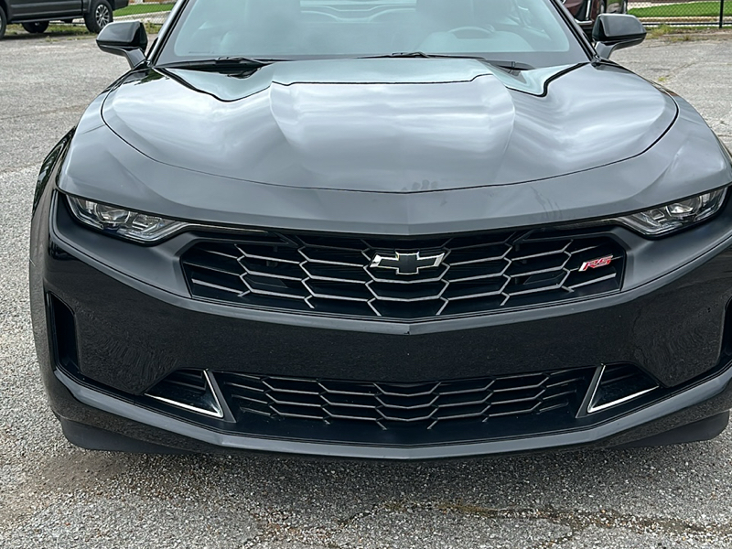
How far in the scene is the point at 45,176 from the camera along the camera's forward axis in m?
3.07

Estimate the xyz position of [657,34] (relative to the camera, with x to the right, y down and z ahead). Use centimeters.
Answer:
(551, -455, 2072)

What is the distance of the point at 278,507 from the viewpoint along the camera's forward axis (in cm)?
281

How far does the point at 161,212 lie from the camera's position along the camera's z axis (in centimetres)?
257

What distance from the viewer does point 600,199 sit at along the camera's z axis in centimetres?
257

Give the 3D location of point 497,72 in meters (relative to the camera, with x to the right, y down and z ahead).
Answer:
(0.44, -0.67, 3.65)

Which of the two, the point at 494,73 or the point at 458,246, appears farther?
the point at 494,73

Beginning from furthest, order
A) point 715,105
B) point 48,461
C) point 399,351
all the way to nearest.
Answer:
point 715,105
point 48,461
point 399,351

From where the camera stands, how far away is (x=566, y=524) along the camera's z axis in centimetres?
274

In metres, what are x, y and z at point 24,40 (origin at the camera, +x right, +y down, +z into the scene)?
(-6.41, -4.38, 20.16)

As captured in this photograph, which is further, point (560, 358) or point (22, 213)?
point (22, 213)

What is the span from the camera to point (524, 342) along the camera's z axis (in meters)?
2.50

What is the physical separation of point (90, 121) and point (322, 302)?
1.10m

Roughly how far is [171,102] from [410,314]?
1190mm

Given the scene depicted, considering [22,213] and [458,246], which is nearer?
[458,246]

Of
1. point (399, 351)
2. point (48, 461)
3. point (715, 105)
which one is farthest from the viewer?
point (715, 105)

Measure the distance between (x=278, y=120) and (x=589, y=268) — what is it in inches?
36.3

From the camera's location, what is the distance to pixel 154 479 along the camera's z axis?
9.73 ft

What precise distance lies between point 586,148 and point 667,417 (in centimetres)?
70

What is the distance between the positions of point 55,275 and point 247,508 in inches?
30.0

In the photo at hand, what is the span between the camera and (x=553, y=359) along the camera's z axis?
8.34 ft

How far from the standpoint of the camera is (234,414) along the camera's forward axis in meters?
2.64

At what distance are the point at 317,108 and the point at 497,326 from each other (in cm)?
90
